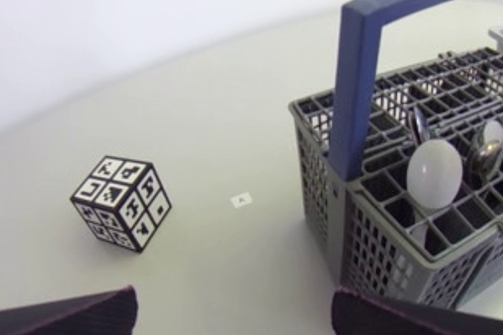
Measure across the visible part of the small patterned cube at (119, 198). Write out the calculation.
True span ≈ 8.1 cm
Edges: (89, 175), (158, 227)
Span in pixels = √((158 − 89)² + (227 − 175)²) = 86 px
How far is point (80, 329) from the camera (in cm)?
7.9
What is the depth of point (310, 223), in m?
0.309
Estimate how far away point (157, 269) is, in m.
0.319
